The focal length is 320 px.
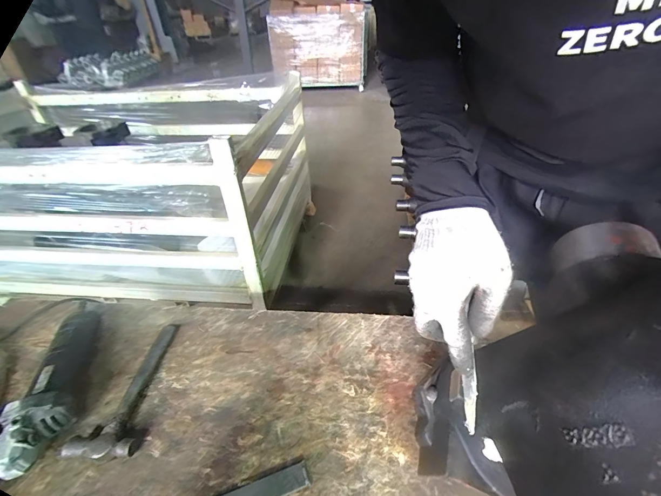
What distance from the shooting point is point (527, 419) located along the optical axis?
10.85 inches

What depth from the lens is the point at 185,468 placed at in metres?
0.437

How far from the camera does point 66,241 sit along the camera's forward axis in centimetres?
113.6

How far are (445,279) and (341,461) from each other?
31.6 cm

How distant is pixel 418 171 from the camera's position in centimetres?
31.1

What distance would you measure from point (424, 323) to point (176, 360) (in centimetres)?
47.0

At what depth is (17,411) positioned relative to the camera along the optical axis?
0.440 meters

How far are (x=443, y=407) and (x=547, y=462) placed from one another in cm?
13.1

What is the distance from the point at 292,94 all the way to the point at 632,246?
123.2cm

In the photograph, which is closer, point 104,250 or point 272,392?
point 272,392

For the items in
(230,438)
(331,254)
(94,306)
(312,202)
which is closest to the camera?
(230,438)

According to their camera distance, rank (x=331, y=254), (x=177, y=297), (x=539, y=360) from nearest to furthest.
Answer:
1. (x=539, y=360)
2. (x=177, y=297)
3. (x=331, y=254)

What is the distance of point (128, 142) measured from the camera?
5.239ft

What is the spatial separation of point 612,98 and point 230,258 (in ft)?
3.156

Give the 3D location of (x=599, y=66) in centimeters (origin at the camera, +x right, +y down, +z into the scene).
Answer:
(17.0, -11.5, 19.9)

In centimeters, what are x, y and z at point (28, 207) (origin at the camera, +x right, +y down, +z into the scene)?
(-107.1, -14.5, 112.2)

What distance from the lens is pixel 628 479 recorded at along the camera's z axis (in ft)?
0.669

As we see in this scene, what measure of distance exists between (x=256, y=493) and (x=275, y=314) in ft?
0.978

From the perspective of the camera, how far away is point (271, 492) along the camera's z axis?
15.85 inches

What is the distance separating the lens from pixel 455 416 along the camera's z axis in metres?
0.356

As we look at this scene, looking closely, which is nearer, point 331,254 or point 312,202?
point 331,254

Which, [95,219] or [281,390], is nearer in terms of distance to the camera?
[281,390]

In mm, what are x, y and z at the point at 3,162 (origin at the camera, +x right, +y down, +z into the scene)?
(-1101, -287, 1064)
